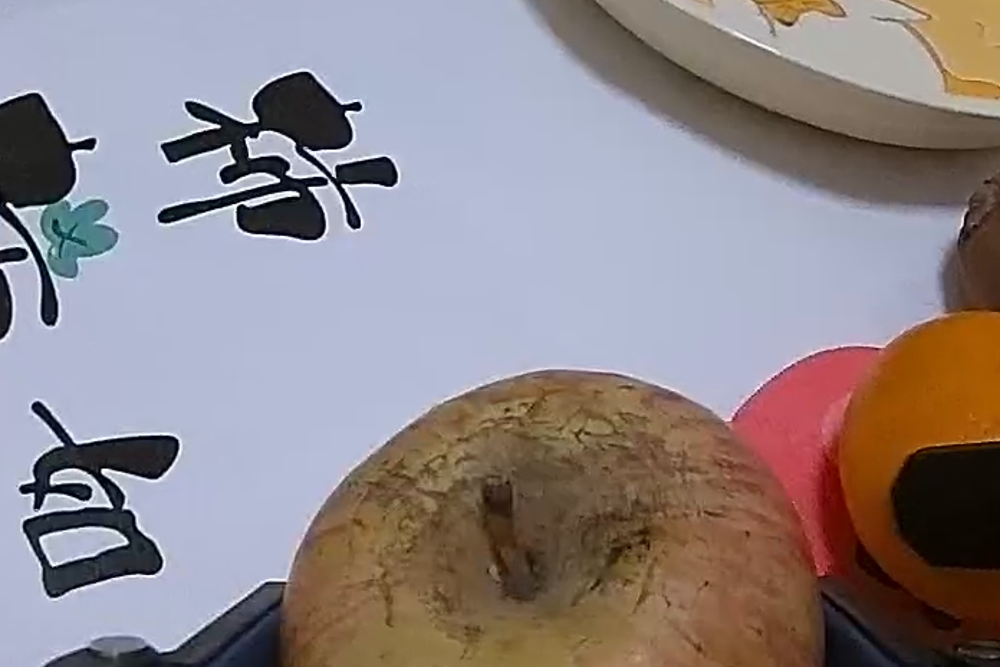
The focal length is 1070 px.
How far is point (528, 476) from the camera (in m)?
0.125
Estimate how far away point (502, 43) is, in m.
0.264
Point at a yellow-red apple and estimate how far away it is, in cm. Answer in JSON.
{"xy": [555, 634], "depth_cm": 11.0}
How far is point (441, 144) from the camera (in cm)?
24.0
